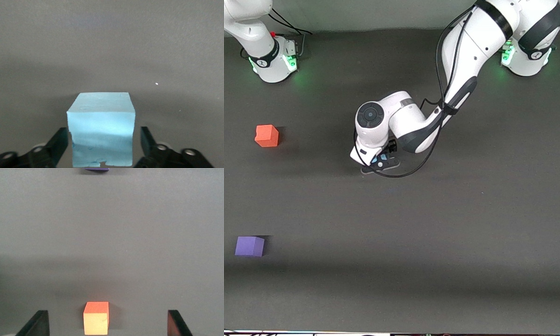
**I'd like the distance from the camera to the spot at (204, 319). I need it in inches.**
22.6

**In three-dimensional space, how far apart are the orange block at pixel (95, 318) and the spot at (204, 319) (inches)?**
12.3

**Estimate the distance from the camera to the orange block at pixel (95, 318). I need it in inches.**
20.6

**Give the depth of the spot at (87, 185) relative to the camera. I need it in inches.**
19.9

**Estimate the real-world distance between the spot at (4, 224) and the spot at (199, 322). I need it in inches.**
23.8

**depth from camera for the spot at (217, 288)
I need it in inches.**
21.7

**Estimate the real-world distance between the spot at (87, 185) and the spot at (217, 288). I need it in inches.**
17.6

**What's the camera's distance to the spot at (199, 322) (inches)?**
22.7

